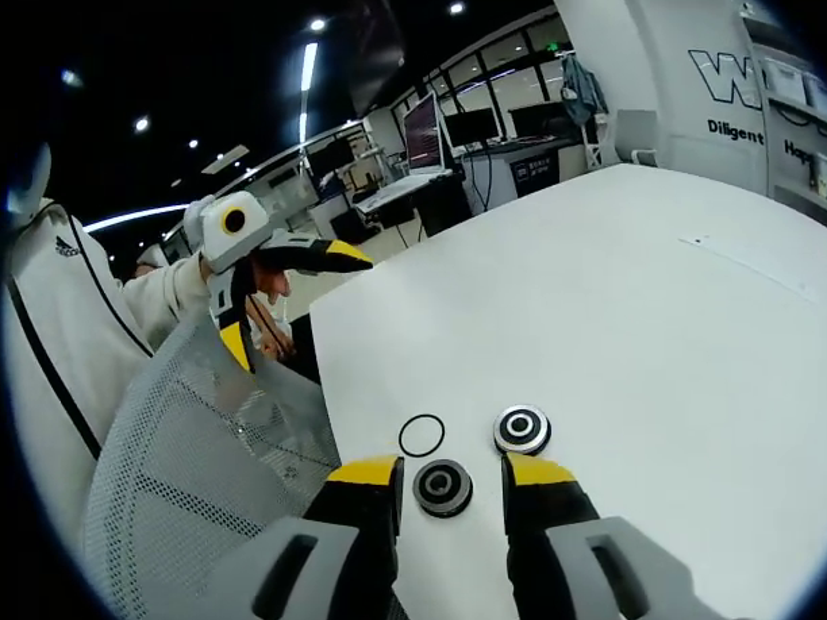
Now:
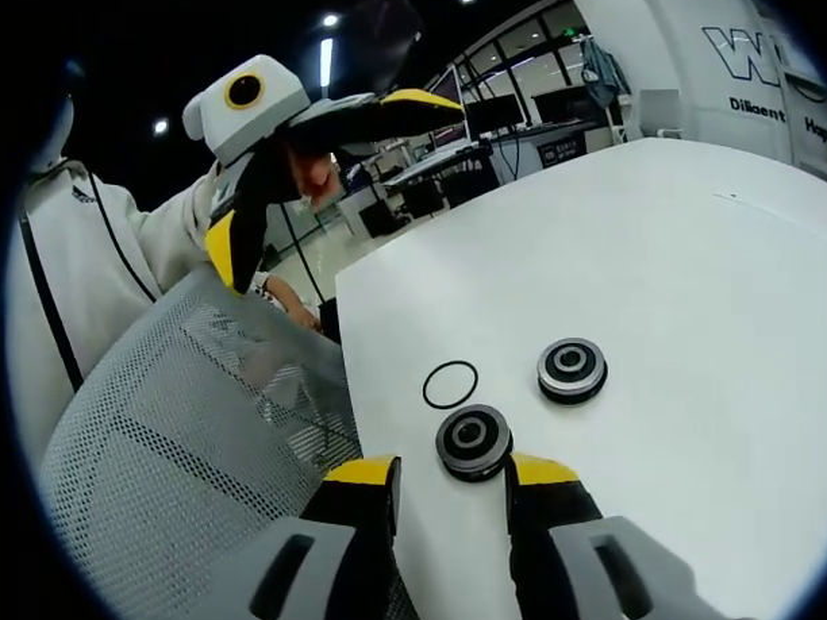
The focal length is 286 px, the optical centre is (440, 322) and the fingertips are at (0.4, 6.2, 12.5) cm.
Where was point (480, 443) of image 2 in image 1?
[447, 492]
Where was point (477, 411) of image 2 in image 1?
[444, 465]
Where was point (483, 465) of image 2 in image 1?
[451, 507]
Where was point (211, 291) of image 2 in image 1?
[201, 339]
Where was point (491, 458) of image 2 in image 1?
[456, 502]
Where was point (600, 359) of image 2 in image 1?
[545, 425]
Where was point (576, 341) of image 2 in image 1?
[526, 408]
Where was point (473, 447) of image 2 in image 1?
[442, 495]
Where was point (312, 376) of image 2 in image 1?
[295, 412]
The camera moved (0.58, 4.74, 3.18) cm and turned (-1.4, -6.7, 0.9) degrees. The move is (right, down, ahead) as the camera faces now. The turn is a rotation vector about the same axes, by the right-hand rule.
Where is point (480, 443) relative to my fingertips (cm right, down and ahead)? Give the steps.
In image 1: (447, 492)
Lens distortion: too large to triangulate
Depth by eye ≈ 13.7 cm
Right of the camera ≈ 2.0 cm
Down from the camera ≈ 6.3 cm
Offset = (right, down, depth) - fingertips = (2.0, 6.3, 13.7) - (0.4, 6.2, 12.5) = (1.6, 0.1, 1.2) cm
Between the fingers? maybe
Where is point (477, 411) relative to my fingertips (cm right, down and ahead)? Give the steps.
In image 1: (444, 465)
Lens distortion: too large to triangulate
Depth by eye ≈ 15.7 cm
Right of the camera ≈ 2.1 cm
Down from the camera ≈ 5.1 cm
Offset = (right, down, depth) - fingertips = (2.1, 5.1, 15.7) - (0.4, 6.2, 12.5) = (1.7, -1.1, 3.2) cm
Between the fingers? no
